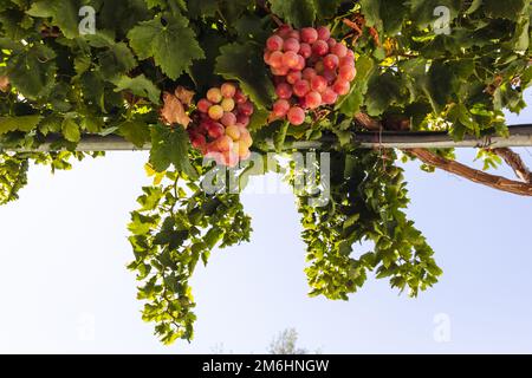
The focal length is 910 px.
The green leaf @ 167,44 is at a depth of 1.2 m.
